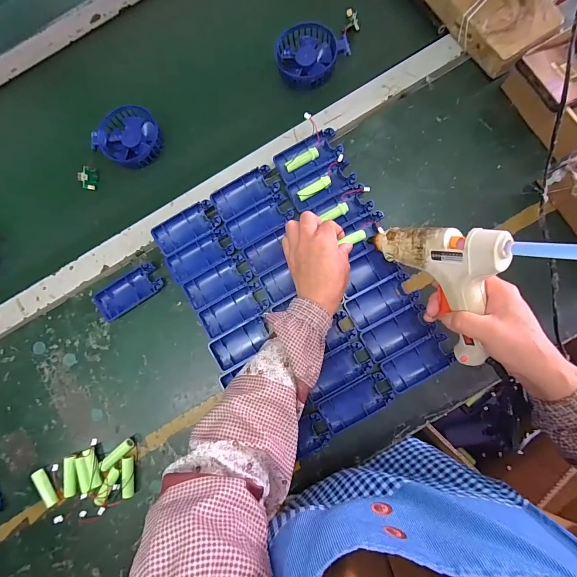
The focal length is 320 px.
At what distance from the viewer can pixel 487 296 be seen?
32.3cm

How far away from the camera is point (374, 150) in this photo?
46.2 cm

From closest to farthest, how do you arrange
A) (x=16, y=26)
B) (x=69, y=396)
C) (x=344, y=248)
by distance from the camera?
(x=344, y=248) < (x=69, y=396) < (x=16, y=26)

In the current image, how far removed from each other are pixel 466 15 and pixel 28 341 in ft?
2.465

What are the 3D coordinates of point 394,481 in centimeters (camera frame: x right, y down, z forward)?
(9.9, 18.1, 30.4)

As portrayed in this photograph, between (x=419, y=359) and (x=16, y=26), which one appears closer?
(x=419, y=359)

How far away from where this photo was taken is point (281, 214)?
1.489ft

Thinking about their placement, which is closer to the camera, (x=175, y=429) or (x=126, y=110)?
(x=175, y=429)

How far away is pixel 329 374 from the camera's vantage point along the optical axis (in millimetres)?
433

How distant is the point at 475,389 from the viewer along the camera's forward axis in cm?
41.9

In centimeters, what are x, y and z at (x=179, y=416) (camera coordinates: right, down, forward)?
(-14.8, 17.4, 44.2)

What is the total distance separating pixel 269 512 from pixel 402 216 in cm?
39.1

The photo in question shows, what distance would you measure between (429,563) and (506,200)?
42.9 cm

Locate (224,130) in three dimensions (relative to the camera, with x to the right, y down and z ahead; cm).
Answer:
(-12.1, -29.7, 61.1)

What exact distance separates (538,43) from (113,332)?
0.673m

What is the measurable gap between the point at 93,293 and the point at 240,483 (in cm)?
34.4

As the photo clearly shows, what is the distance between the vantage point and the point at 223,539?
23.7cm

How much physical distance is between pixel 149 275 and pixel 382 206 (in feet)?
1.128

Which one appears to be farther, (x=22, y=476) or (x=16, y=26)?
(x=16, y=26)

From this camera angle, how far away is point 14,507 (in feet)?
1.448

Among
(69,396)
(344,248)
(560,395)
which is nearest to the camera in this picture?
(560,395)

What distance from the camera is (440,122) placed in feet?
1.503

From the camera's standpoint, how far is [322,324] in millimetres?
363
